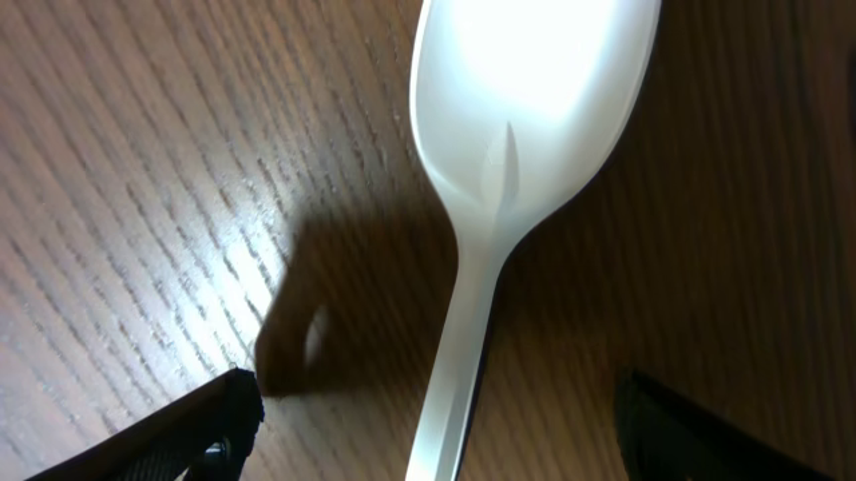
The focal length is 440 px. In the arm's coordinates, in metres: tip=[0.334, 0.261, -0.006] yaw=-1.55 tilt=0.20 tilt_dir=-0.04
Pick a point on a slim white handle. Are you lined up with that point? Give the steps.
Slim white handle: pixel (442, 429)
Spot straight below the gripper: (426, 383)
Error right in the image: about 0.004 m
Error up in the image: about -0.012 m
Image right, in the arm's axes = (cos(yaw), sin(yaw)) = (cos(-1.55), sin(-1.55)) = (0.021, -1.000)
Image up, in the arm's axes = (-sin(yaw), cos(yaw)) = (1.000, 0.021)
Move = error right * image right + error up * image up = 0.004 * (0.021, -1.000) + (-0.012) * (1.000, 0.021) = (-0.012, -0.004) m
New position = tip + move = (0.334, 0.261) + (-0.012, -0.004) = (0.322, 0.257) m
Length of the move = sqrt((-0.012)^2 + (-0.004)^2) = 0.013 m
Lined up (within 0.02 m)? 0.013 < 0.02, so yes
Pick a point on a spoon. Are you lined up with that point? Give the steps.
Spoon: pixel (527, 74)
Spot straight below the gripper: (426, 383)
Error right in the image: about 0.017 m
Error up in the image: about 0.067 m
Image right, in the arm's axes = (cos(yaw), sin(yaw)) = (cos(-1.55), sin(-1.55)) = (0.021, -1.000)
Image up, in the arm's axes = (-sin(yaw), cos(yaw)) = (1.000, 0.021)
Move = error right * image right + error up * image up = 0.017 * (0.021, -1.000) + 0.067 * (1.000, 0.021) = (0.067, -0.016) m
New position = tip + move = (0.334, 0.261) + (0.067, -0.016) = (0.401, 0.245) m
Length of the move = sqrt(0.067^2 + (-0.016)^2) = 0.069 m
Lined up (within 0.02 m)? 0.069 >= 0.02, so no
